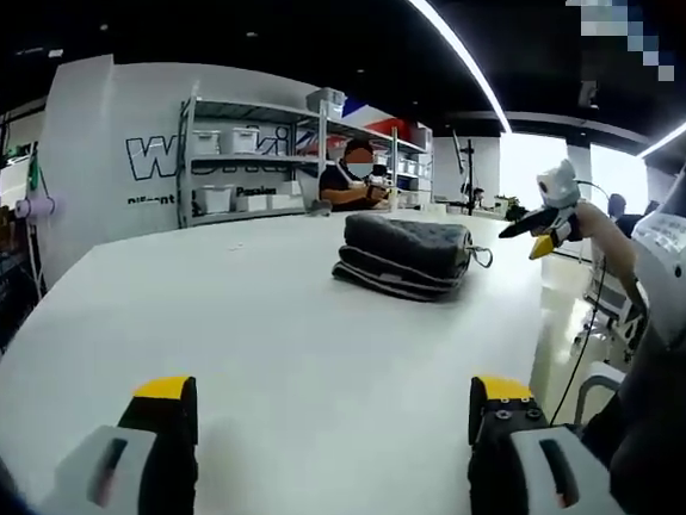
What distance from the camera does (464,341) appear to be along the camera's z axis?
20.6 centimetres

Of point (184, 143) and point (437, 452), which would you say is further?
point (184, 143)

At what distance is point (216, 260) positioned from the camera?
0.465m

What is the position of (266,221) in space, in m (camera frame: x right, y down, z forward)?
(-0.346, -0.166, 1.100)

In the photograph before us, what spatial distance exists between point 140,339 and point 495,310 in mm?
402

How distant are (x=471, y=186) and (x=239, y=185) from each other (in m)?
2.489

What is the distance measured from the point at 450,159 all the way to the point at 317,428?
675.6 cm

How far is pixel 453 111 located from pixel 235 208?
194.83 inches

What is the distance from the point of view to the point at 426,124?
522.3cm

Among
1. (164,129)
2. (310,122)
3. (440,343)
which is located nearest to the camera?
(440,343)

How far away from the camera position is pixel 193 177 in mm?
2229

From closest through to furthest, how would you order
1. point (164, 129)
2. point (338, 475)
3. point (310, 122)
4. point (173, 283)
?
point (338, 475), point (173, 283), point (164, 129), point (310, 122)

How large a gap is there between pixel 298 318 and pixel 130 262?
503 mm

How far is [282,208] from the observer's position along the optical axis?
8.130 ft

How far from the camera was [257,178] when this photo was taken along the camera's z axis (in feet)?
9.179

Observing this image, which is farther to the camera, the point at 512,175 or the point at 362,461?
the point at 512,175

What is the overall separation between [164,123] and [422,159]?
4807mm

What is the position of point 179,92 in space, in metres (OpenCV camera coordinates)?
(-1.752, -1.792, 1.827)

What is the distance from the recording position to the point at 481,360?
0.576 feet

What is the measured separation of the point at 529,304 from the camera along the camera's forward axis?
26.9 centimetres

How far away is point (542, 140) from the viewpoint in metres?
3.983

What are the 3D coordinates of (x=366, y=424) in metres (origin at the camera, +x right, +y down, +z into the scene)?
(0.014, 0.099, 0.125)

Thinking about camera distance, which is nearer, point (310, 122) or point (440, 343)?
point (440, 343)
